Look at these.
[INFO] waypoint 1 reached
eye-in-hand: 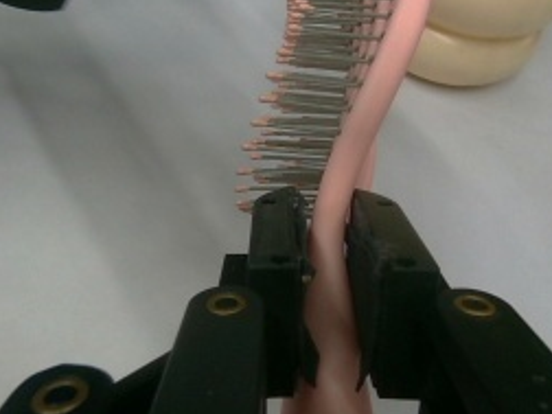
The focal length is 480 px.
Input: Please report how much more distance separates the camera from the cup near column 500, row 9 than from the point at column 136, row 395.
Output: 146 mm farther.
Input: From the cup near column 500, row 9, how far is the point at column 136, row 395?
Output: Approximately 220 mm.
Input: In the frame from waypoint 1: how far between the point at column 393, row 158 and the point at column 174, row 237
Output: 109 mm or so.
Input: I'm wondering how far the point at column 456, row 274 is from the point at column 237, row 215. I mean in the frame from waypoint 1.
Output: Roughly 95 mm.
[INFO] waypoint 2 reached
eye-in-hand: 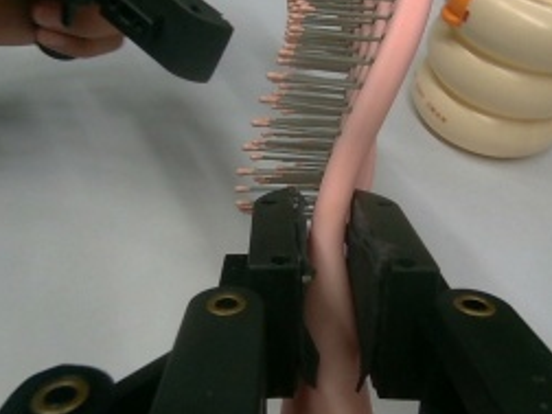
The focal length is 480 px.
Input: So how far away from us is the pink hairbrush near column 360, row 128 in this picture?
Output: Roughly 88 mm from the viewpoint.
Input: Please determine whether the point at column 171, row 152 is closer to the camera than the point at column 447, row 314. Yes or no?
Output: no
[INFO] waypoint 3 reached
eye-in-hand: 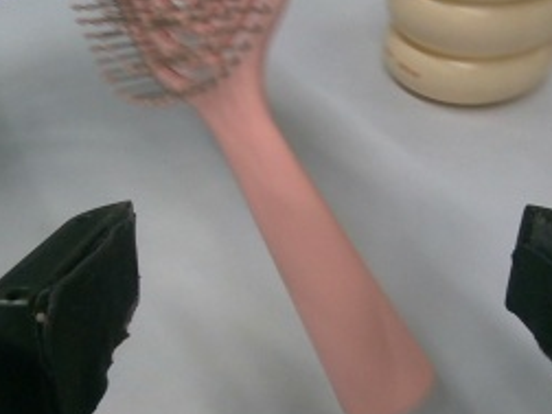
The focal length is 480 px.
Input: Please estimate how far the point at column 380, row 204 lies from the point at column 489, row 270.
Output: I get 60 mm.
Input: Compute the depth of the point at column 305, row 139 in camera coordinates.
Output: Depth: 282 mm.
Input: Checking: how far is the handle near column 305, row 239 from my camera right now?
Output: About 143 mm.
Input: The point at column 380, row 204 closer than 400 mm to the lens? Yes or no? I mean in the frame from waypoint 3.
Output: yes
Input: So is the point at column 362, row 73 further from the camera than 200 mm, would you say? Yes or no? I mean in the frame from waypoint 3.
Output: yes
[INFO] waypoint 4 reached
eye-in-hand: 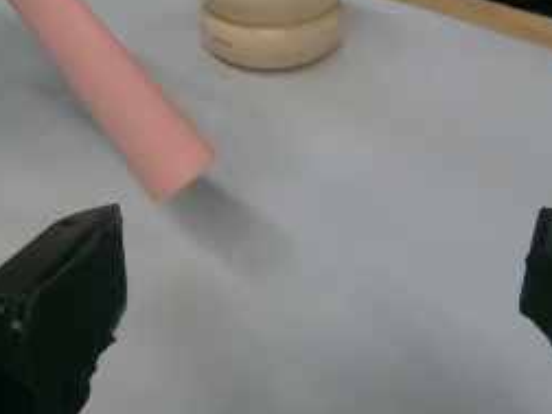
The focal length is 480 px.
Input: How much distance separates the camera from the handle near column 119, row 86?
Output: The camera is 179 mm from the handle near column 119, row 86.
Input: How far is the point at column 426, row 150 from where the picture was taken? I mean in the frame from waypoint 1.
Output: 234 mm.
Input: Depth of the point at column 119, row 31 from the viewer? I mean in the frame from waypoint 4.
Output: It's about 368 mm away.
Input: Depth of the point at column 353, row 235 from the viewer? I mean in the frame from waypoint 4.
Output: About 225 mm from the camera.
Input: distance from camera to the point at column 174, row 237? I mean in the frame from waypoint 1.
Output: The camera is 191 mm from the point at column 174, row 237.
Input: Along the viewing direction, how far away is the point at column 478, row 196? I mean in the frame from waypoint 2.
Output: I'd say 284 mm.
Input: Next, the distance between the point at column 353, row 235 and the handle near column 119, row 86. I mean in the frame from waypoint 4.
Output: Estimated: 121 mm.
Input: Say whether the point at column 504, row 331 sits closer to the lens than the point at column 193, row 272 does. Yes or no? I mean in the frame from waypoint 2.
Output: yes
